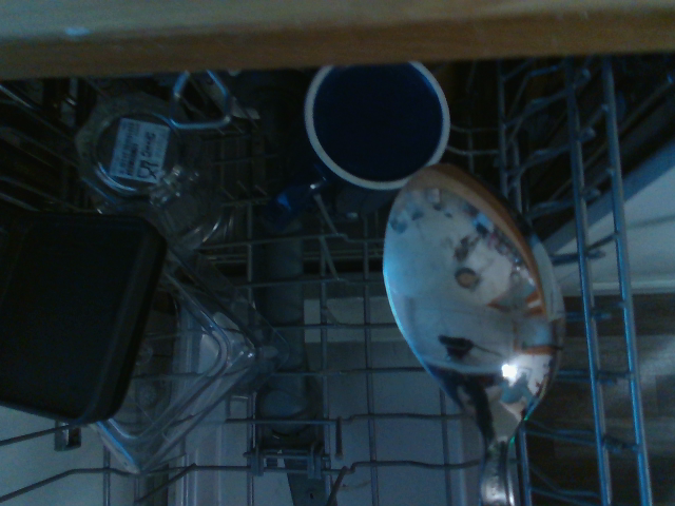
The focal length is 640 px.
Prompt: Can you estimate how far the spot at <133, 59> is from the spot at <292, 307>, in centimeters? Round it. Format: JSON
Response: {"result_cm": 27}

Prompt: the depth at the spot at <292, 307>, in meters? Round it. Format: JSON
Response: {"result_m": 0.44}

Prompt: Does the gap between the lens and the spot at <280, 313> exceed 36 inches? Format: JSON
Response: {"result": false}

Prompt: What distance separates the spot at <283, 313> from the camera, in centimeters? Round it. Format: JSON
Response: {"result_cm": 44}

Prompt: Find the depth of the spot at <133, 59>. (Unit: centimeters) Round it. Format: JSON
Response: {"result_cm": 20}

